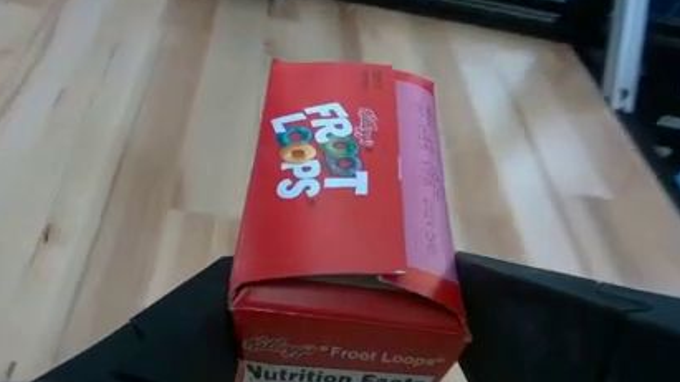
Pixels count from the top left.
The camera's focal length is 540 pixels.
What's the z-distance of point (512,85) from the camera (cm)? 51.8 centimeters.
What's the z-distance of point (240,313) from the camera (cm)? 8.6 centimeters.
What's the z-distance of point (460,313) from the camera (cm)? 9.0 centimeters.
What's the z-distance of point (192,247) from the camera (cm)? 29.5 centimeters.
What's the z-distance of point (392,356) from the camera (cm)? 9.6 centimeters.
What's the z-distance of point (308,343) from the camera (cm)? 9.2 centimeters.
